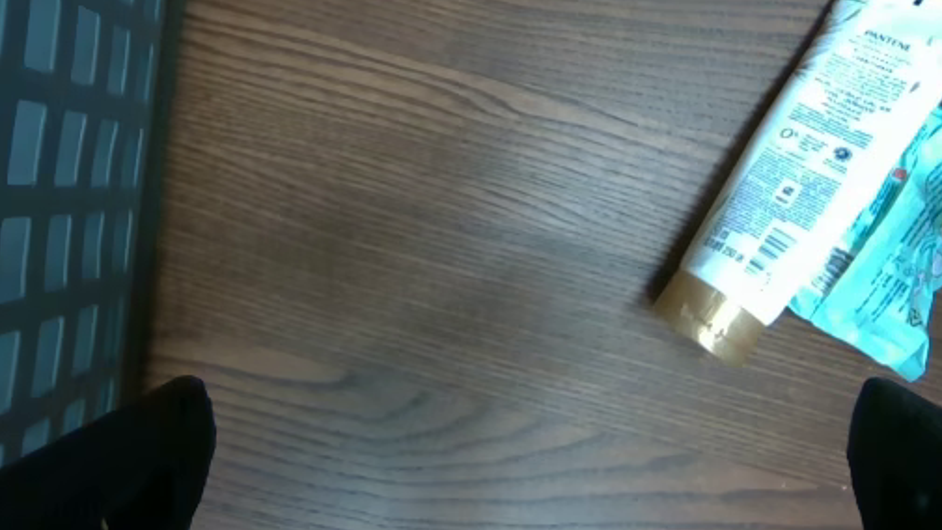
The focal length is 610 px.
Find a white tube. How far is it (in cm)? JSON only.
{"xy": [901, 40], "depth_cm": 28.9}
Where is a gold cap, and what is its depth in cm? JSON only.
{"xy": [707, 318], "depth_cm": 27.2}
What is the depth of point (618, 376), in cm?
31.3
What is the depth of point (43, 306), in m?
0.206
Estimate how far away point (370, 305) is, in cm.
30.9
